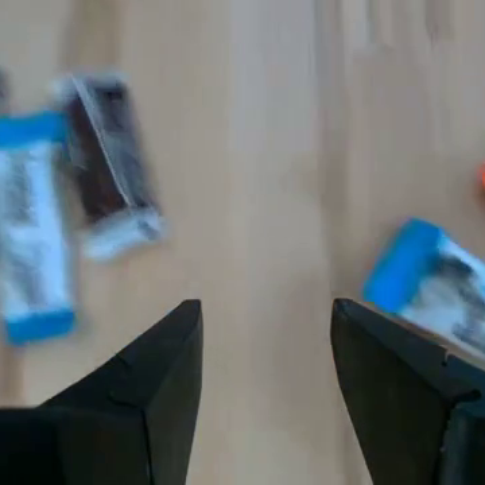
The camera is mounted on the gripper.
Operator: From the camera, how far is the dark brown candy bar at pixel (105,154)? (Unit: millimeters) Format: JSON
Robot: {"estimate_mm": 174}
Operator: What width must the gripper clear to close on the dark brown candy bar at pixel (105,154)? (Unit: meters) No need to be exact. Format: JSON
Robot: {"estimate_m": 0.03}
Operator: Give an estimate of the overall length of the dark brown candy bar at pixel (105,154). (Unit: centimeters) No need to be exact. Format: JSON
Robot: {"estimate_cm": 8}
